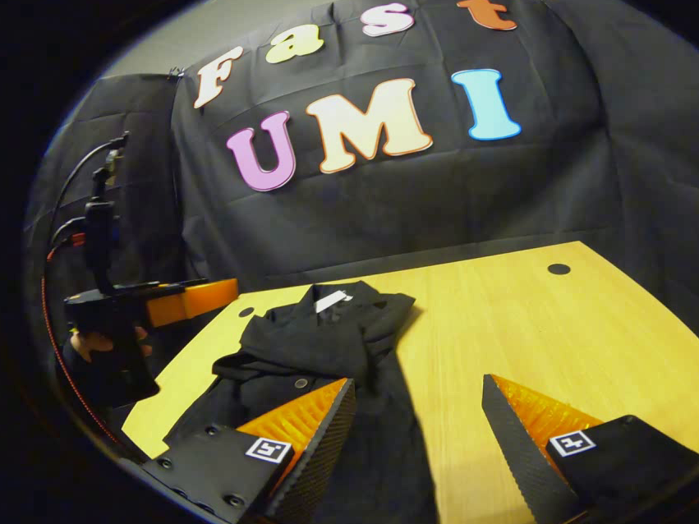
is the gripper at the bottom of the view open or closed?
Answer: it's open
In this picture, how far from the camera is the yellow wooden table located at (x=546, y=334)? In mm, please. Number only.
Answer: 309
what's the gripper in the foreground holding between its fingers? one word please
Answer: nothing
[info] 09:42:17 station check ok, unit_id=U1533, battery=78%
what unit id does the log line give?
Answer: the unit id is U1533.
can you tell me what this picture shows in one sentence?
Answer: a gripper's orange and black fingers reach over a light wooden table with a black garment on it, another gripper is off to the left, and colorful letters spelling "fast umi" hang on a black cloth behind.
